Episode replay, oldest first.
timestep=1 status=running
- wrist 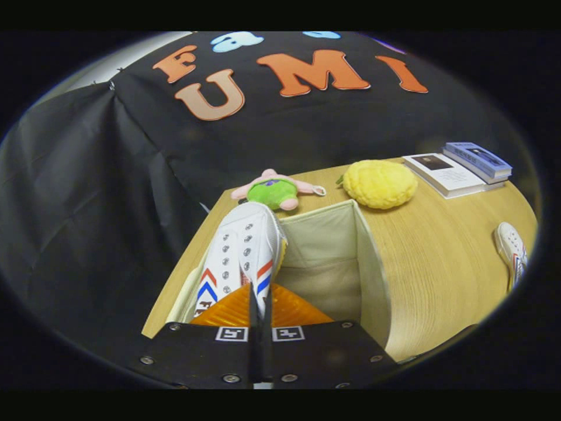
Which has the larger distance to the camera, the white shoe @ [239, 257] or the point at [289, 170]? The point at [289, 170].
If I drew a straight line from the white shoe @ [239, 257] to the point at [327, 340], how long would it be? 10.6 cm.
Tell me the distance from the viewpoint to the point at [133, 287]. 59.2 cm.
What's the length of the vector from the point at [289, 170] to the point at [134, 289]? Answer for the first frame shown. 92.4 cm.
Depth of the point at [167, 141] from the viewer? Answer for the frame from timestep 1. 73.2 cm.
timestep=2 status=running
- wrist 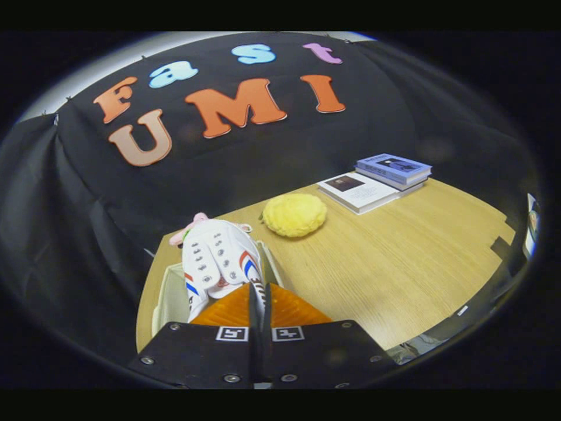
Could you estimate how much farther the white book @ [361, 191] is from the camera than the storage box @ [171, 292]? 33.9 cm.
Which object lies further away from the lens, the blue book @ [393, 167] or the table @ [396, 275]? The blue book.
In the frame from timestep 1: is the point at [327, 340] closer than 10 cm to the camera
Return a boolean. True
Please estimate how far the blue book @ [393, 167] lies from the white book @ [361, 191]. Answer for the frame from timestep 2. 16.7 cm.
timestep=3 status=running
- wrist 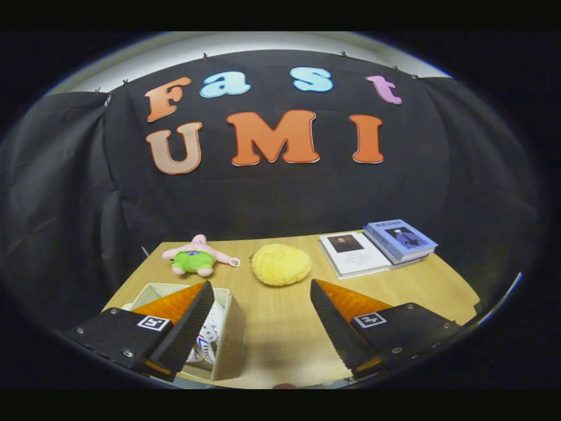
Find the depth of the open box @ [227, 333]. 22.7 cm.
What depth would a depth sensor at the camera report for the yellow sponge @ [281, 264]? 45.6 cm.
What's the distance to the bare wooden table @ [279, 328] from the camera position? 35.7 cm.
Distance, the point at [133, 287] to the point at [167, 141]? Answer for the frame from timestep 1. 79.7 cm.
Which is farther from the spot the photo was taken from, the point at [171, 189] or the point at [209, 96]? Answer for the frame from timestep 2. The point at [171, 189].
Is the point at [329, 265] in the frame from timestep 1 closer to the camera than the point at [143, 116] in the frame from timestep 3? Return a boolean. True
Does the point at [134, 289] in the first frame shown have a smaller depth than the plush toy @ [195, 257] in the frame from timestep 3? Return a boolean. False
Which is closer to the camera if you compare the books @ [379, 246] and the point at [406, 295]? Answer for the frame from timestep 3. The point at [406, 295].
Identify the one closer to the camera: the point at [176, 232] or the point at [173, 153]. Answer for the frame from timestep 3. The point at [173, 153].
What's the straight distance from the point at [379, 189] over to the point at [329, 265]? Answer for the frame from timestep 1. 19.2 cm.
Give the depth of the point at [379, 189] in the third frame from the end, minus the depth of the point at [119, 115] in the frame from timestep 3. -22.2 cm.
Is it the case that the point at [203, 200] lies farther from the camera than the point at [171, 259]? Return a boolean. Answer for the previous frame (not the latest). True
